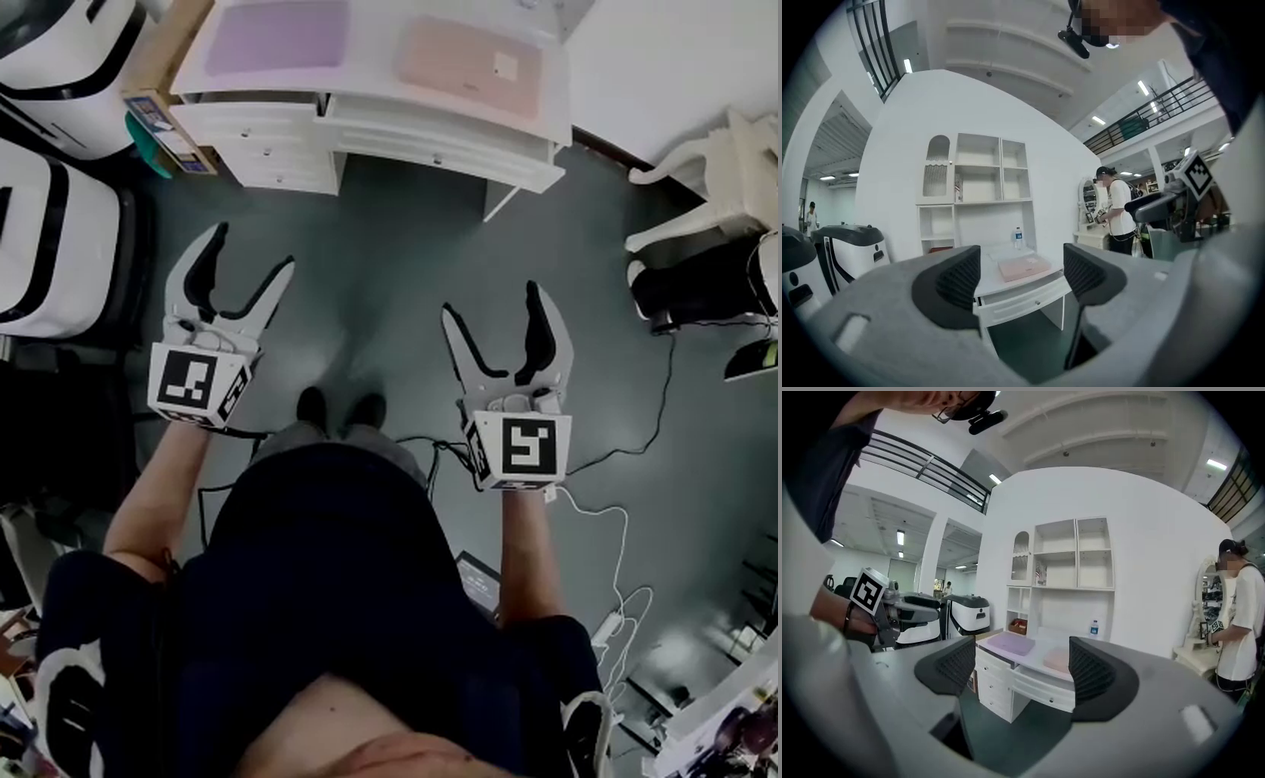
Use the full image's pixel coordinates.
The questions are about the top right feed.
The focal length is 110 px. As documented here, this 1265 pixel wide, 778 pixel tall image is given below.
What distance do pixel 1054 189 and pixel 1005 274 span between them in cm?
121.8

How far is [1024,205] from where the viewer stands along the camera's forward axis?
4.123 feet

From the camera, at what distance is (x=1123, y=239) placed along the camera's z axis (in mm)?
1033

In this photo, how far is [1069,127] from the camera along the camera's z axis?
4248mm

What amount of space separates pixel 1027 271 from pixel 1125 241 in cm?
125.5

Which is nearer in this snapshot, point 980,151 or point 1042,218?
point 980,151

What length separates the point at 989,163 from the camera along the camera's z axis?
3.943 ft

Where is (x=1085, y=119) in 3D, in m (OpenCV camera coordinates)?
(2.561, -2.982, 3.905)

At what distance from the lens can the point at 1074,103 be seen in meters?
3.700

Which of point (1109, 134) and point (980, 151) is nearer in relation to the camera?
point (980, 151)

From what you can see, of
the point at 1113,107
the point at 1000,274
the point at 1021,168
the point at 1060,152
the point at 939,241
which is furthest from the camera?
the point at 1113,107

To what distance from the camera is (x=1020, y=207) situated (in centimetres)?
130.5

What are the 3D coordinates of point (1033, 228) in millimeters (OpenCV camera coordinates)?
(97, 365, 1075)

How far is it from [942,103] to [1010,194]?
152.5 cm

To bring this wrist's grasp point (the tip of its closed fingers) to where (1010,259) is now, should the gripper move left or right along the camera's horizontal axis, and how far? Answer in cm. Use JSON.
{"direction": "left", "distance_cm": 10.0}

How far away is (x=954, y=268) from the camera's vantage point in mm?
53

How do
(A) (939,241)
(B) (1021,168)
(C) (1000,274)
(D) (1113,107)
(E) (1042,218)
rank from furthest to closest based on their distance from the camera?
(D) (1113,107)
(E) (1042,218)
(B) (1021,168)
(A) (939,241)
(C) (1000,274)

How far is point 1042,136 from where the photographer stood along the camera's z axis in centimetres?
163.6

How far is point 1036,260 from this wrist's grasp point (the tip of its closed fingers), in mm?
717

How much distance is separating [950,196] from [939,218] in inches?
13.72

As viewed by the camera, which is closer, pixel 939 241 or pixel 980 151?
pixel 939 241

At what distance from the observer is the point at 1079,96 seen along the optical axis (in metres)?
3.369

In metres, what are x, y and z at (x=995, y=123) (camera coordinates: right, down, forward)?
(-0.363, -0.886, 1.343)

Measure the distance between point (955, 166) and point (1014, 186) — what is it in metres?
0.656

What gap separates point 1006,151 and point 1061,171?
85.6 centimetres

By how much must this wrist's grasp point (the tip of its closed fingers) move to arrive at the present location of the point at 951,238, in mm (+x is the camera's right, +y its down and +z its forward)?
(-566, 313, 648)

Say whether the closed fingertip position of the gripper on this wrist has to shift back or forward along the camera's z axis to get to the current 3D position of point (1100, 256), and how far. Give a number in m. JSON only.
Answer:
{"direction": "back", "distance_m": 0.056}
